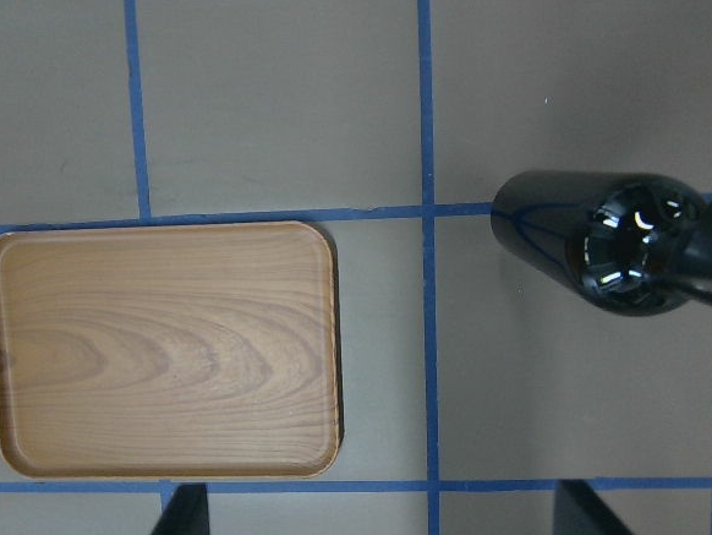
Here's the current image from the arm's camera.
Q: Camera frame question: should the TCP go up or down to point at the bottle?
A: up
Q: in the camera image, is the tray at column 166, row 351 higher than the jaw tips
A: yes
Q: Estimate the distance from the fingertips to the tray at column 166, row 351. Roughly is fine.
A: 378 millimeters
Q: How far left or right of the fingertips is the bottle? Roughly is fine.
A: 128 millimeters right
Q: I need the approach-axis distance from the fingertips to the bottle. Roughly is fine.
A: 115 millimeters
